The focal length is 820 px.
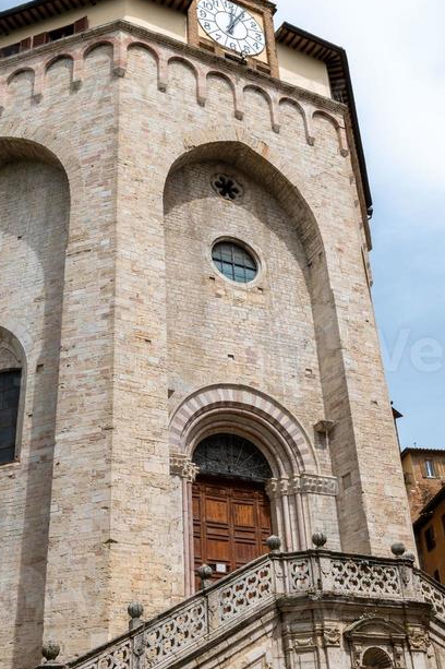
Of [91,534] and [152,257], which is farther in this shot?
[152,257]

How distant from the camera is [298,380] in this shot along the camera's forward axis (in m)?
18.0

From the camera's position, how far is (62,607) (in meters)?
12.7

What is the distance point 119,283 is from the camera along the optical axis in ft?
51.9

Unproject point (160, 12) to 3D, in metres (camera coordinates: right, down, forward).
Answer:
(-1.59, -8.26, 21.44)

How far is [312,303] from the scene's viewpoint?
1951cm

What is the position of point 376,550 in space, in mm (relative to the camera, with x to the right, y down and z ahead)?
(2926, 4097, 15466)

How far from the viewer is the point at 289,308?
1914 cm

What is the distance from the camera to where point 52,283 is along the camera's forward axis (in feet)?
56.7

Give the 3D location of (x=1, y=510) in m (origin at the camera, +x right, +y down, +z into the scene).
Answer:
(-4.07, 3.24, 14.95)

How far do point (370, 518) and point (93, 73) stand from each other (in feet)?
39.2

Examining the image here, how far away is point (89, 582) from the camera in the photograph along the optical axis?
12814 millimetres

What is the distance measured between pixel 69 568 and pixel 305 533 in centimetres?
511

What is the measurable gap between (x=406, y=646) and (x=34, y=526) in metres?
6.71

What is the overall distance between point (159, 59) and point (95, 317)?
7.76 meters

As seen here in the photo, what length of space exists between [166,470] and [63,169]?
7.75 m

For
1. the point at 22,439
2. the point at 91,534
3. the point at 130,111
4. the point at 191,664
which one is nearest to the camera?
the point at 191,664

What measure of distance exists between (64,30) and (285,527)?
13.5 meters

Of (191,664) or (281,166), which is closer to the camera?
(191,664)

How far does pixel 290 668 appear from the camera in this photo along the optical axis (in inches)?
446

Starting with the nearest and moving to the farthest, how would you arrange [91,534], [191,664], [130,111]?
[191,664], [91,534], [130,111]

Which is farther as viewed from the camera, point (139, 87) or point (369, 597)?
point (139, 87)

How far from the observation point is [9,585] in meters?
14.1
